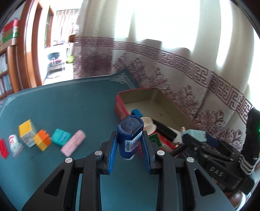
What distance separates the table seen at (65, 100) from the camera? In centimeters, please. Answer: 31.8 cm from the camera.
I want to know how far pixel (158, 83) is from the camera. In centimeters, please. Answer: Maybe 36.0 cm.
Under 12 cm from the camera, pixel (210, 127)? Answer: No.
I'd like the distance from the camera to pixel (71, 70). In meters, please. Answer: Estimated at 2.675 m.
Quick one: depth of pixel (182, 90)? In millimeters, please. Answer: About 281 mm from the camera.
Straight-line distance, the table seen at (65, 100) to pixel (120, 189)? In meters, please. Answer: roughly 0.338 m
